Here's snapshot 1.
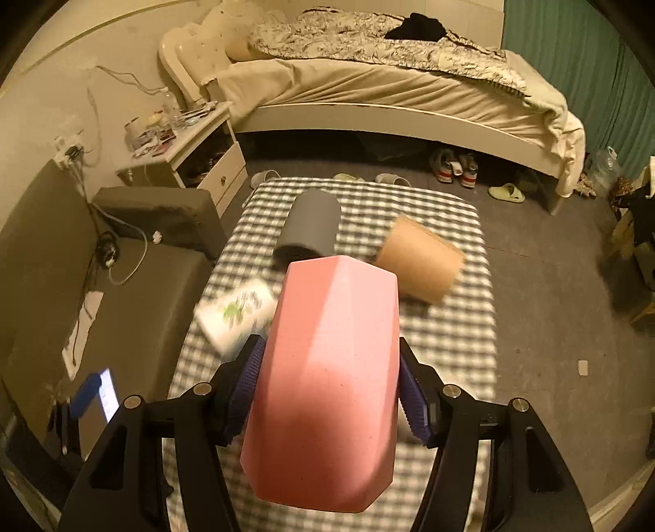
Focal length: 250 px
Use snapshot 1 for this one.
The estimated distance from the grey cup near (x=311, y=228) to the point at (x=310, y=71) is 97.4 cm.
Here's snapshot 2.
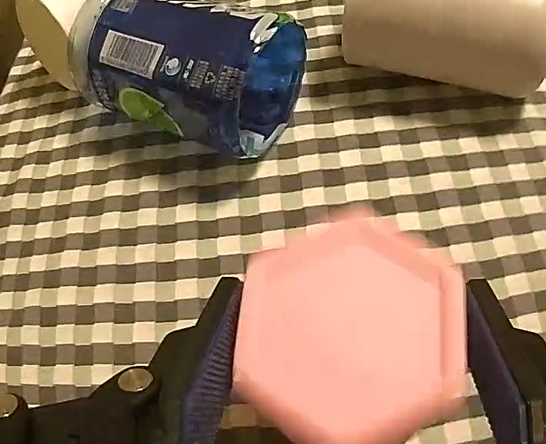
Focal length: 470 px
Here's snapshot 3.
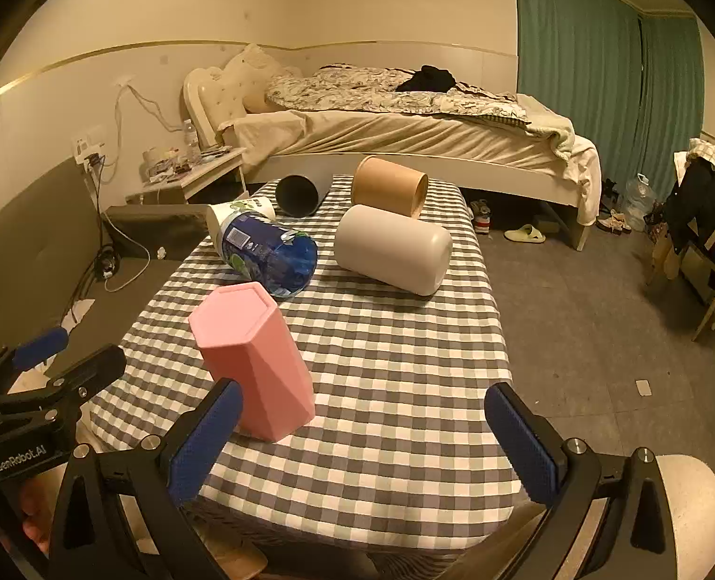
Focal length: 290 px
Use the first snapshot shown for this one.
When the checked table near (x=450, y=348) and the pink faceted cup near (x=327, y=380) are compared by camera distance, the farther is the checked table.
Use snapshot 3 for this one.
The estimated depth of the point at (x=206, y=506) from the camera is 13.8 cm.
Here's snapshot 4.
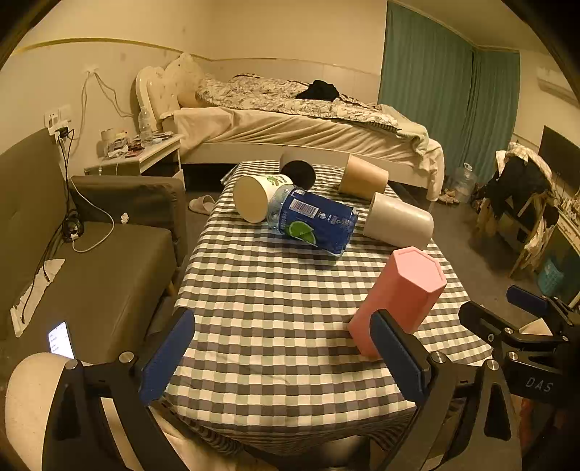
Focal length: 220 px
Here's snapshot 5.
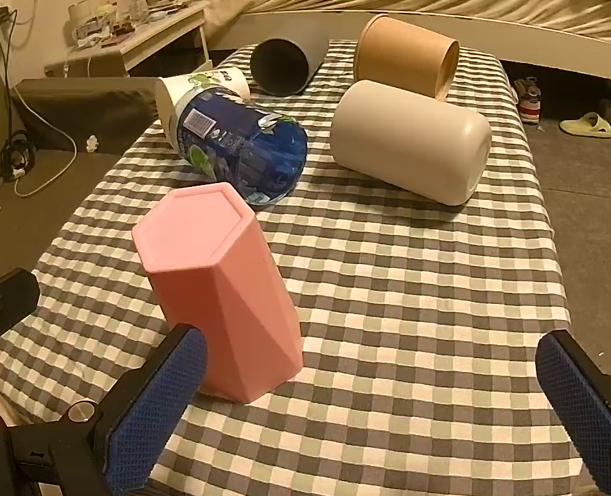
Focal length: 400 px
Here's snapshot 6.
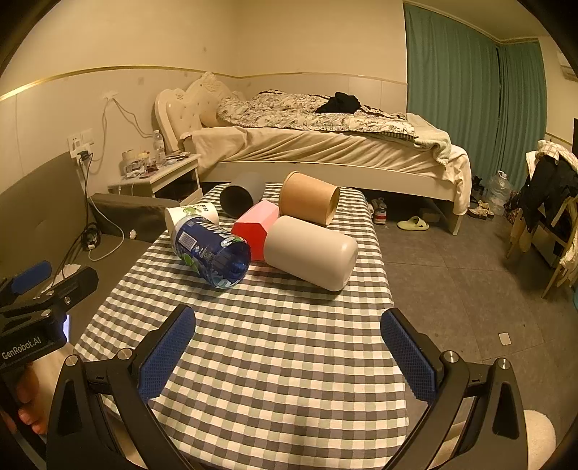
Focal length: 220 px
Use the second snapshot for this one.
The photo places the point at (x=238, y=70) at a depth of 17.5 cm.
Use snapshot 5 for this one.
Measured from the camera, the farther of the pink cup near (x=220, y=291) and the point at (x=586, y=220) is the point at (x=586, y=220).
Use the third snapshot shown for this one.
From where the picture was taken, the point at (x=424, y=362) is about 22.3 cm away.
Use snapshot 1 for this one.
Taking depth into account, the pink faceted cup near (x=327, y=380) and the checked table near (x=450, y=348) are 23.6 cm apart.
